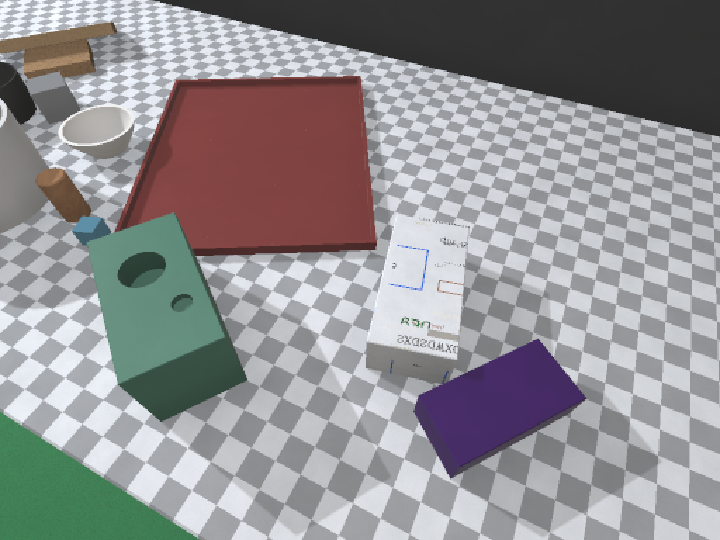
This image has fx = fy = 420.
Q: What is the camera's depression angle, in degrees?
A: approximately 53 deg
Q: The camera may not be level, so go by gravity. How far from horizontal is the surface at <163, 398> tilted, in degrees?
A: approximately 90 deg
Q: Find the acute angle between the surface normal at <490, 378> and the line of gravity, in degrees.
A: approximately 0 deg
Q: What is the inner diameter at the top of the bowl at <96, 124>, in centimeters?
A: approximately 7.4cm
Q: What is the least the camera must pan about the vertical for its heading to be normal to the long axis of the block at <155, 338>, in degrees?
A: approximately 61 deg
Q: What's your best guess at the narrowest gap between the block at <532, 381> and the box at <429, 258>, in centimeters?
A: approximately 0.7cm
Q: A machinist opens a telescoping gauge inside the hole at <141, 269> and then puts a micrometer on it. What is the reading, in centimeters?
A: approximately 3.4cm
